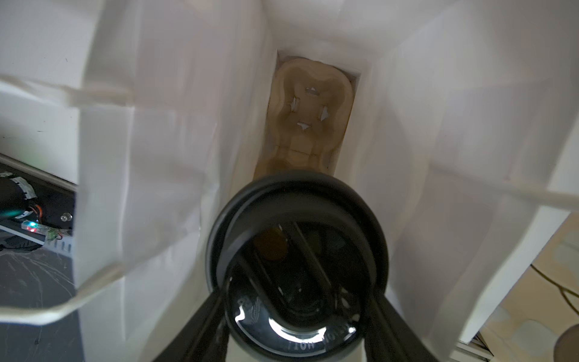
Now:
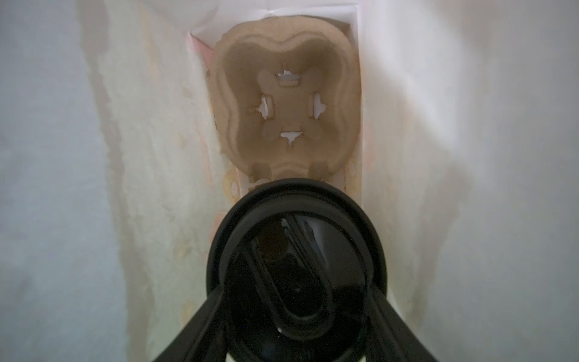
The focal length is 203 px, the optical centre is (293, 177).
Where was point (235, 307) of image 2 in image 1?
moved
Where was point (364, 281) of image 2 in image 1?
on the gripper
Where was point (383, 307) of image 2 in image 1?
on the gripper
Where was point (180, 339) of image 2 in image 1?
on the gripper
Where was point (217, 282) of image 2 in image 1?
on the gripper
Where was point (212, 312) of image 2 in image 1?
on the gripper
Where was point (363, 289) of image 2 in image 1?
on the gripper
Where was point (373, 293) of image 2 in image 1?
on the gripper
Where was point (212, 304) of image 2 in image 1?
on the gripper
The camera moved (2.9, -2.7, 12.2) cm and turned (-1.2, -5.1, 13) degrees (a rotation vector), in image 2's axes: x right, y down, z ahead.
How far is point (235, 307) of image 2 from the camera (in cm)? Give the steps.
In image 1: it moved, so can't triangulate
Depth ≈ 8.5 cm
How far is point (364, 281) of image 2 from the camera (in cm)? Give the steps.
In image 1: it moves with the camera, so can't triangulate
Depth ≈ 8.5 cm
